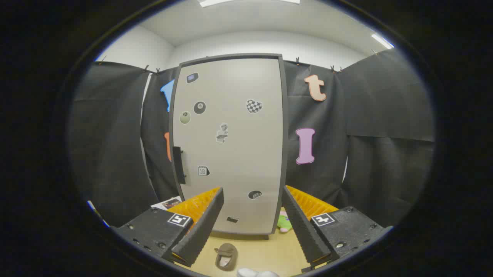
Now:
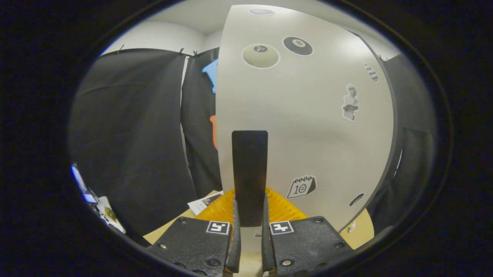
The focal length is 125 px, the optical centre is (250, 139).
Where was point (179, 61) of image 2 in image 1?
[143, 78]
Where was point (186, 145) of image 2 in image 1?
[146, 157]
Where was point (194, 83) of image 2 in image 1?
[153, 101]
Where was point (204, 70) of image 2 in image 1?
[162, 89]
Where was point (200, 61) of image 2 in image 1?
[160, 80]
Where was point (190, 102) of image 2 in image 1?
[149, 119]
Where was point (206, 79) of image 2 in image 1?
[163, 98]
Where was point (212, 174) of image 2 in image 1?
[168, 182]
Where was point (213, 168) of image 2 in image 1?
[168, 177]
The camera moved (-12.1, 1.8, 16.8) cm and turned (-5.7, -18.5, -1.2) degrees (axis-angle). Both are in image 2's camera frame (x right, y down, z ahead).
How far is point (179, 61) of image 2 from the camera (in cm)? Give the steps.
Same point in image 1: (143, 78)
Lens distortion: too large to triangulate
Depth ≈ 69.0 cm
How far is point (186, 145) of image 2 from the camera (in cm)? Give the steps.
Same point in image 1: (146, 157)
Lens distortion: too large to triangulate
Depth ≈ 89.1 cm
